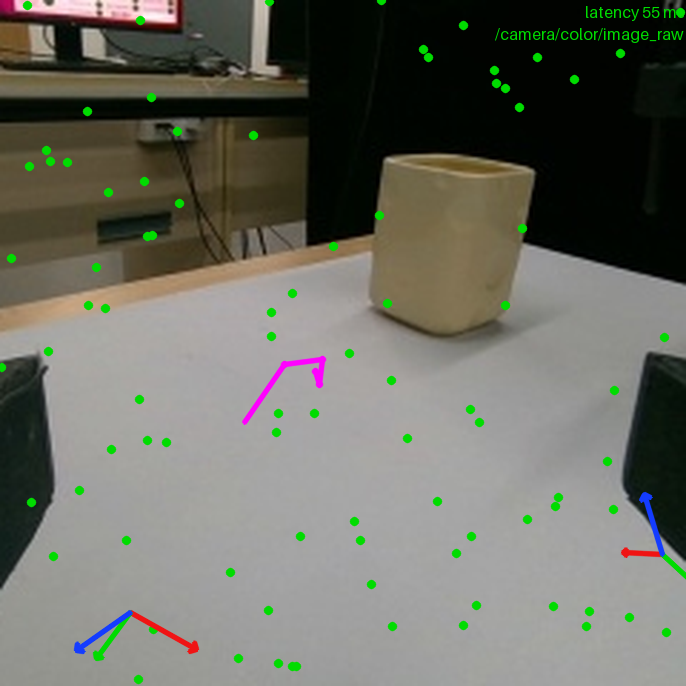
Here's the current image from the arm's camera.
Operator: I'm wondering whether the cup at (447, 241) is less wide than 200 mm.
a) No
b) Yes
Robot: b)
